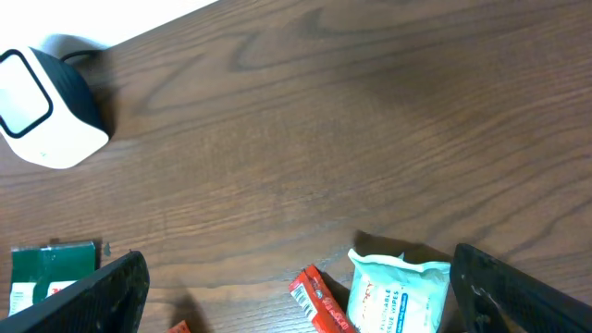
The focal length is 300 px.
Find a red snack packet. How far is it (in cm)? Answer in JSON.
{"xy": [309, 290], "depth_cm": 27.2}
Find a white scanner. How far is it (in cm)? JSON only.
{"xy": [52, 129], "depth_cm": 32.8}
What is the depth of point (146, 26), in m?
0.383
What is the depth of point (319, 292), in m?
0.268
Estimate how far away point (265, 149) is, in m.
0.319
